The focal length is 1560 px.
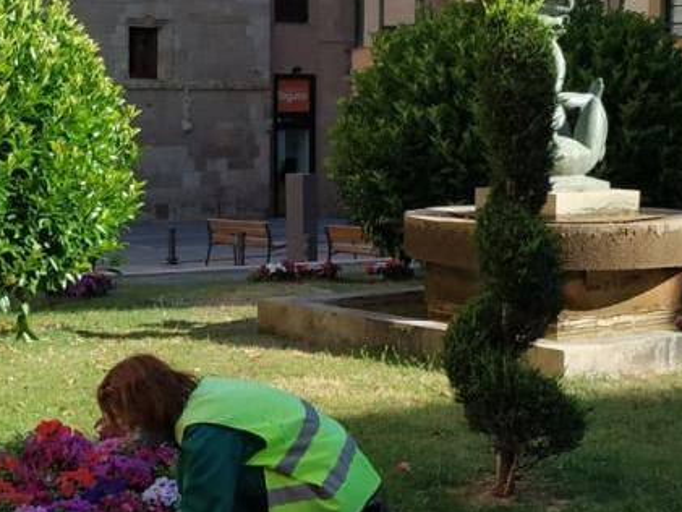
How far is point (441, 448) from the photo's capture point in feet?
29.0

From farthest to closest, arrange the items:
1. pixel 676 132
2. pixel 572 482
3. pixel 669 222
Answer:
pixel 676 132
pixel 669 222
pixel 572 482

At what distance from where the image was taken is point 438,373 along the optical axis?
11.2m

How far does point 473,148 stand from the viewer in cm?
1674

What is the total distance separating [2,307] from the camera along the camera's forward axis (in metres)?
12.6

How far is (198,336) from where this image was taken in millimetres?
13454

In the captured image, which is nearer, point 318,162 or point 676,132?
point 676,132

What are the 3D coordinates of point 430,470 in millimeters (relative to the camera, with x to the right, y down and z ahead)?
(468, 1136, 8257)

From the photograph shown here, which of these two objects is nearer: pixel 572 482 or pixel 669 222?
pixel 572 482

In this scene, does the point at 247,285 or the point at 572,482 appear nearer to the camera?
the point at 572,482

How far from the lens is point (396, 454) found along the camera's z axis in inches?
340

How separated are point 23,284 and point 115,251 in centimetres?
304

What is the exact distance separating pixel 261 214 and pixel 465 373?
2726cm

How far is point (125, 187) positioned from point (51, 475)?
641 centimetres

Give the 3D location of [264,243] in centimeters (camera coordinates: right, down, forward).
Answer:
(-116, -18, 2347)

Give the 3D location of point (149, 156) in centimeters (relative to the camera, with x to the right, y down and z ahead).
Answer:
(-399, -207, 3227)

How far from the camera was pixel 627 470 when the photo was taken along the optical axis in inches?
328

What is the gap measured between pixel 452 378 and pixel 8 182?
5534 mm

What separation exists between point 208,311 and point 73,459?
7.68 m

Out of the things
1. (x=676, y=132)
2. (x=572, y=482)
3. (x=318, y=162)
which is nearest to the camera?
(x=572, y=482)

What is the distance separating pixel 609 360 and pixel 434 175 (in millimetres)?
6548

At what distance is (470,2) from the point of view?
18.5m

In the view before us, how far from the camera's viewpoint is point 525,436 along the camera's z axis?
7473mm
